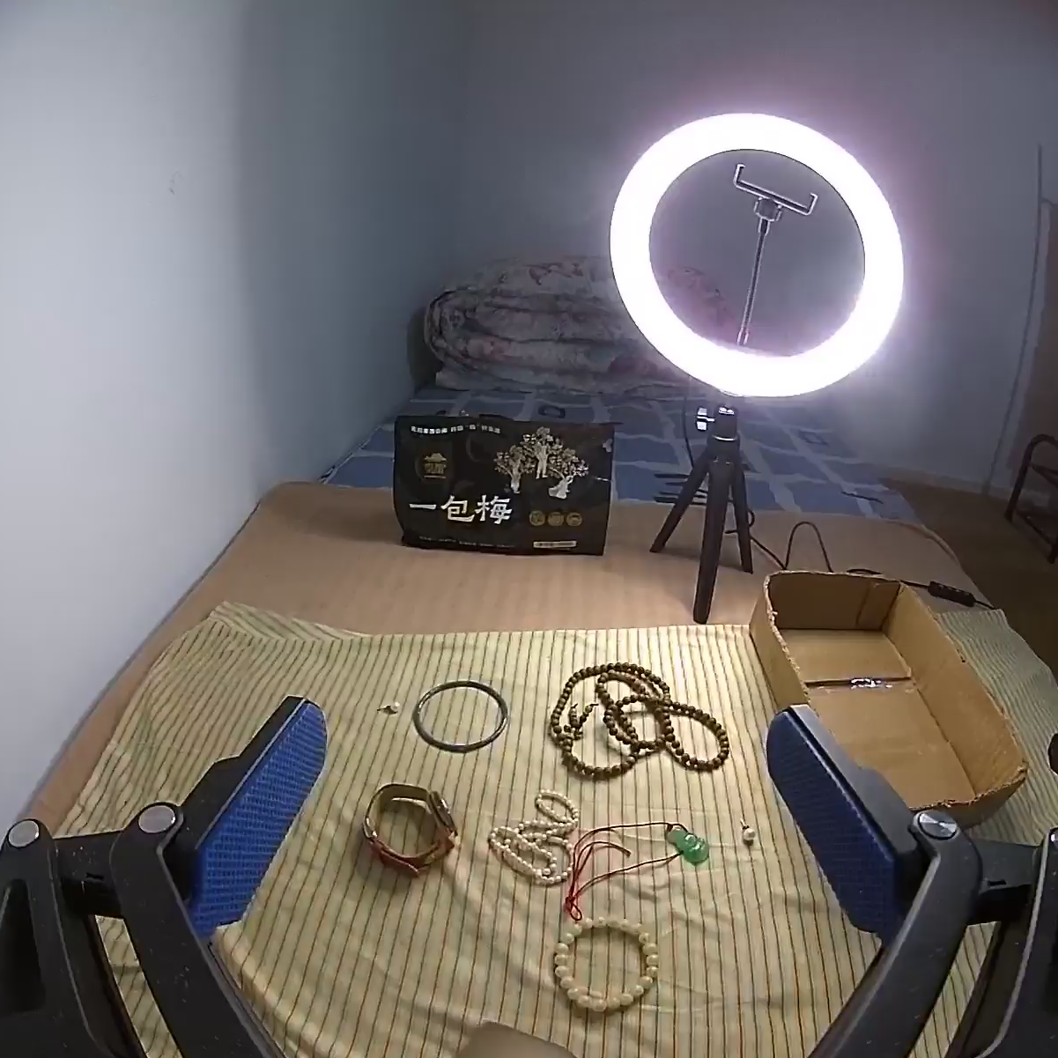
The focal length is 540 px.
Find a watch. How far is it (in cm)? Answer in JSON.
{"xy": [414, 794], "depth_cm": 32.0}
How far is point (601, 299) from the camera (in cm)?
110.9
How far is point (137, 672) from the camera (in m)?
0.387
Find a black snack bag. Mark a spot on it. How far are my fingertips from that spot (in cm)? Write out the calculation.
Where the fingertips would meet: pixel (540, 694), depth ≈ 13.1 cm
Black snack bag: pixel (473, 483), depth ≈ 57.5 cm
Forward = object depth - fingertip depth = 57.5 - 13.1 = 44.4 cm
Right of the fingertips ≈ -7.2 cm
Down from the fingertips ≈ -10.9 cm
Total distance = sqrt(forward^2 + right^2 + down^2) = sqrt(44.4^2 + (-7.2)^2 + (-10.9)^2) = 46.3 cm
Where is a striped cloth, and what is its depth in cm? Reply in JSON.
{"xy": [370, 972], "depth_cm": 22.3}
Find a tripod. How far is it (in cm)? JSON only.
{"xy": [717, 467], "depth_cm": 49.6}
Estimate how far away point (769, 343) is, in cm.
42.1
